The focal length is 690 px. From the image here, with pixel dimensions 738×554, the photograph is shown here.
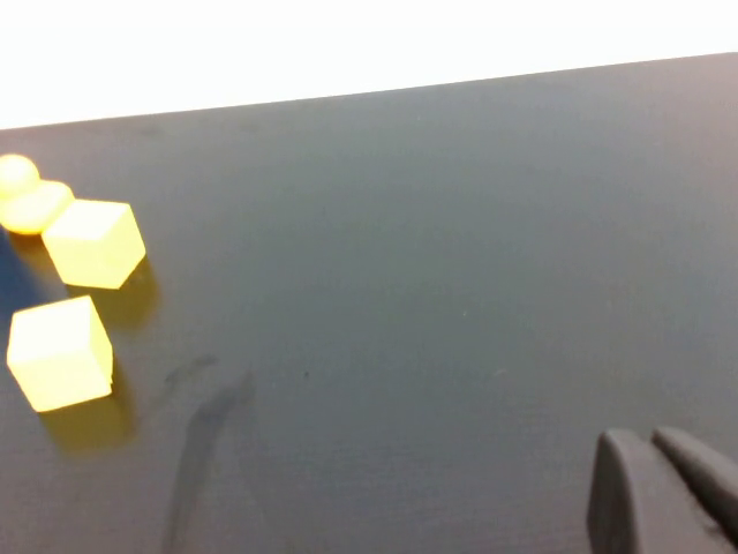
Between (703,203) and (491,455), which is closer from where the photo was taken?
(491,455)

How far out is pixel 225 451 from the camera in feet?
0.998

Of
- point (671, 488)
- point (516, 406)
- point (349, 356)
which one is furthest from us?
point (349, 356)

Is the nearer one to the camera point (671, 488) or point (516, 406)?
point (671, 488)

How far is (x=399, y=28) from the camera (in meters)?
0.565

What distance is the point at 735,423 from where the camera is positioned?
0.972 feet

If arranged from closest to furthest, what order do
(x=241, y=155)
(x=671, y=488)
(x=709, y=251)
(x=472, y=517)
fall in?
(x=671, y=488), (x=472, y=517), (x=709, y=251), (x=241, y=155)

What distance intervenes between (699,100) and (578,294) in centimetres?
24.3

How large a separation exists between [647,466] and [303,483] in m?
0.208

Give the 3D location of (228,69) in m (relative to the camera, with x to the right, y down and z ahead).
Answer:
(-0.107, -0.176, 0.572)

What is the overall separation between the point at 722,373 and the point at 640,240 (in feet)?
0.329

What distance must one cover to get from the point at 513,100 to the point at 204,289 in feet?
0.938

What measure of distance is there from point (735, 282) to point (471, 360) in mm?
147

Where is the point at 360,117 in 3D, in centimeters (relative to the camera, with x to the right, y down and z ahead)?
(0.0, -12.9, 53.2)

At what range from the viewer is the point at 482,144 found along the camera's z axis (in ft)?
1.597

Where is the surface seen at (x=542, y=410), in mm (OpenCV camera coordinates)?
(80, 55, 308)

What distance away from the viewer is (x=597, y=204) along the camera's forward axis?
1.386ft

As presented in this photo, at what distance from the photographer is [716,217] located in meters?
0.404

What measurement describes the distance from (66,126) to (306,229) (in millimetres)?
253

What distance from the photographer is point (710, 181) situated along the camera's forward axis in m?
0.432

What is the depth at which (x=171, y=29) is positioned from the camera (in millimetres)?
549

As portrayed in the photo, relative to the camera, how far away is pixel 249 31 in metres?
0.555

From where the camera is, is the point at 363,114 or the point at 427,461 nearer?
the point at 427,461
